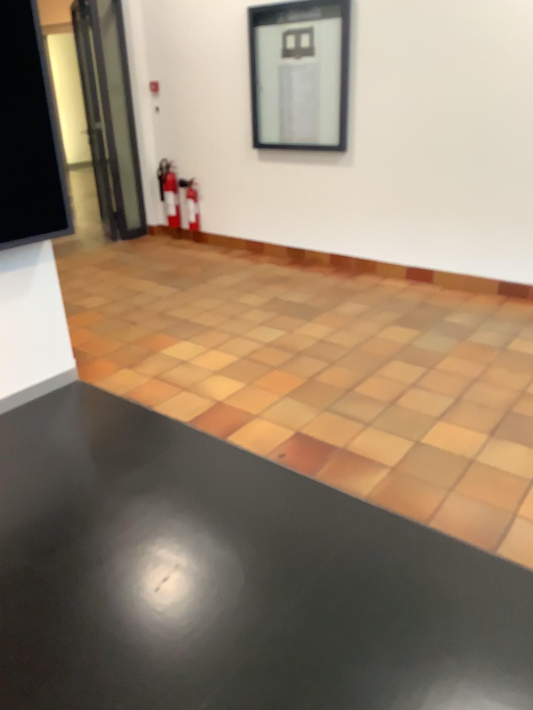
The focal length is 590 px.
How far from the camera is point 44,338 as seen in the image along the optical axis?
311cm

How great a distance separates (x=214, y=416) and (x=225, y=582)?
109 cm

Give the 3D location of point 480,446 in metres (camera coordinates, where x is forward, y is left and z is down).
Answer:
(2.59, -0.95, 0.44)

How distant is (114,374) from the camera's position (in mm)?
3344

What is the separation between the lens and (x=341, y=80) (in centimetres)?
472

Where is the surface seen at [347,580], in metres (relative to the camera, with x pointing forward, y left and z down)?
(1.92, -0.27, 0.76)

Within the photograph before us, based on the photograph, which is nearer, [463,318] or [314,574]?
[314,574]

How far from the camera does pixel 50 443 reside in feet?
8.85

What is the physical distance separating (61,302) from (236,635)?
3.27 meters

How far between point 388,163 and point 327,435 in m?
2.78

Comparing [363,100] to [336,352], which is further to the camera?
[363,100]

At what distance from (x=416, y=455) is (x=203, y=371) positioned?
134 cm

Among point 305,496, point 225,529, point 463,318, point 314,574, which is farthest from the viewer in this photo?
point 463,318

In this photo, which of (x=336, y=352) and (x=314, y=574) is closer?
(x=314, y=574)

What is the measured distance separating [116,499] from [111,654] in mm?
722

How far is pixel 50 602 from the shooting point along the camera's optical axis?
187 centimetres

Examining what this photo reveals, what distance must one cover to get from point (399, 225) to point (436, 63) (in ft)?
3.92

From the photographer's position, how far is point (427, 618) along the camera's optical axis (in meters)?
1.77

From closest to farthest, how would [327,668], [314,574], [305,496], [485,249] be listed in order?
[327,668]
[314,574]
[305,496]
[485,249]

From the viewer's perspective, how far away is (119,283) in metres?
4.83

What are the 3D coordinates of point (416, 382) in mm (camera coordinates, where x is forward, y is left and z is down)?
(3182, -821, 193)

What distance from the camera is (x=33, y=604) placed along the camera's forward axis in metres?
1.86

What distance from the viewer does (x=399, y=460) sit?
2.53 metres
